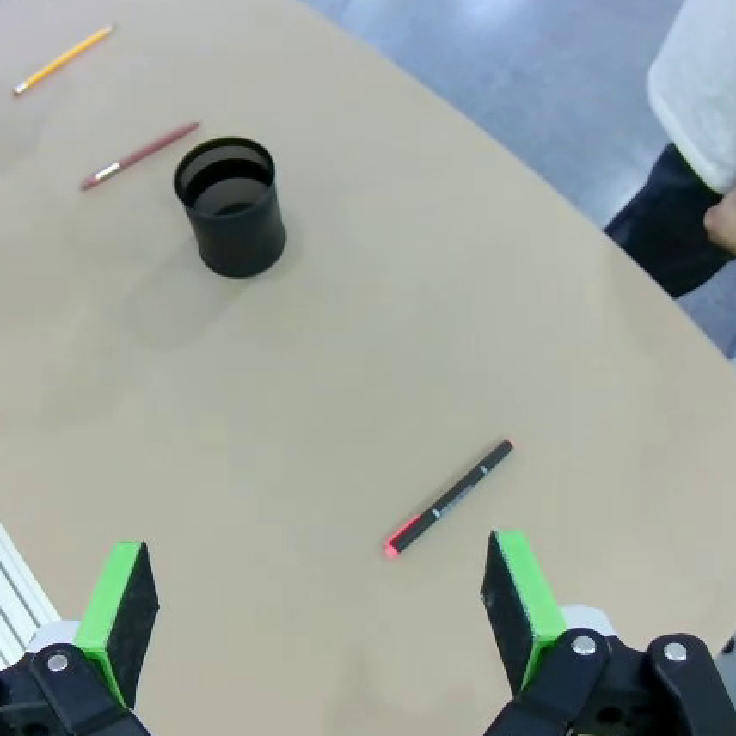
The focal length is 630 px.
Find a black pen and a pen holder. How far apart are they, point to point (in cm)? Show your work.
Black pen: at (399, 540), depth: about 46.3 cm
Pen holder: at (224, 179), depth: about 52.4 cm
Gap across the image: about 32.8 cm
Depth gap = 52.4 - 46.3 = 6.1 cm
Straight-line distance = sqrt(gap across the image^2 + depth gap^2) = sqrt(32.8^2 + 6.1^2) = 33.4 cm
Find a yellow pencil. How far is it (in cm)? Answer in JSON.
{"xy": [97, 36], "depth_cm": 69.2}
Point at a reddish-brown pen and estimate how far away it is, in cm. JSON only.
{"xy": [177, 134], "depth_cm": 62.0}
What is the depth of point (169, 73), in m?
0.659
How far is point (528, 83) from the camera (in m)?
1.874
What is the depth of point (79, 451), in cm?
51.0
